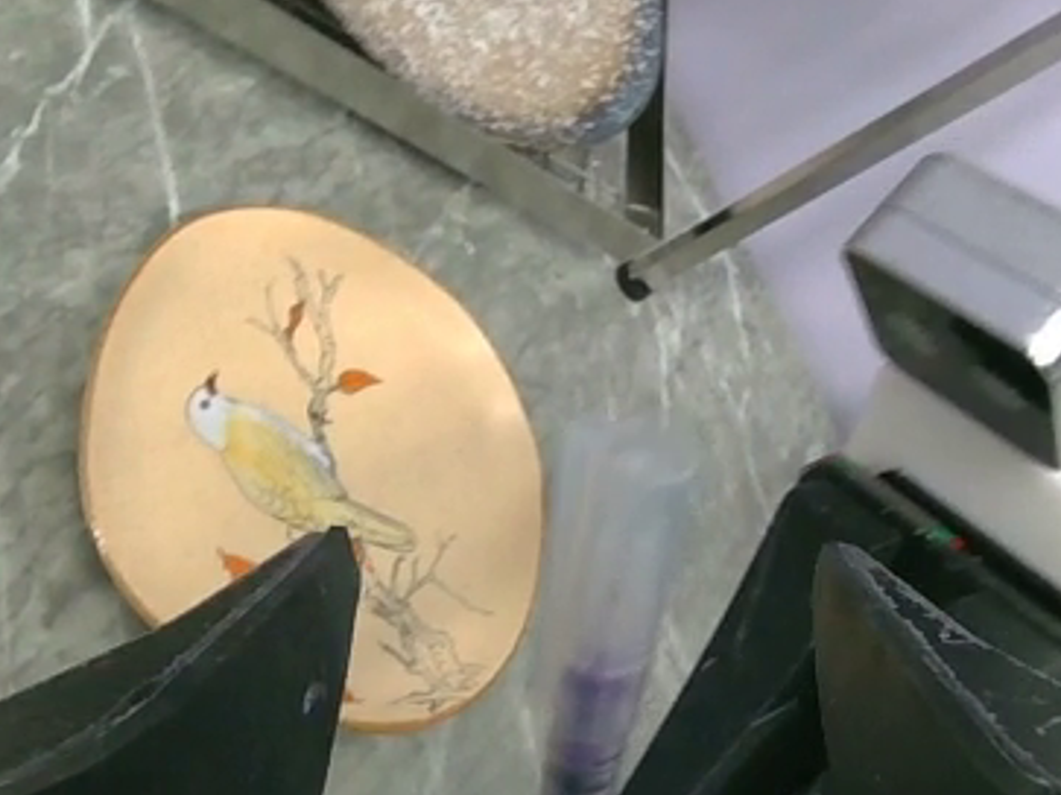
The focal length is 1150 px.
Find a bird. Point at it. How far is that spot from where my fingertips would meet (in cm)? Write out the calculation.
Where the fingertips would meet: pixel (584, 565), depth ~ 14.9 cm
Bird: pixel (279, 466), depth ~ 42.3 cm
Ahead = object depth - fingertip depth = 42.3 - 14.9 = 27.4 cm
Right of the fingertips ~ -12.4 cm
Down from the fingertips ~ -0.4 cm
Distance = sqrt(ahead**2 + right**2 + down**2) = sqrt(27.4**2 + (-12.4)**2 + (-0.4)**2) = 30.1 cm
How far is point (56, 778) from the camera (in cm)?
7.3
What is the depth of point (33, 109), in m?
0.405
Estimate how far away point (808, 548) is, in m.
0.199
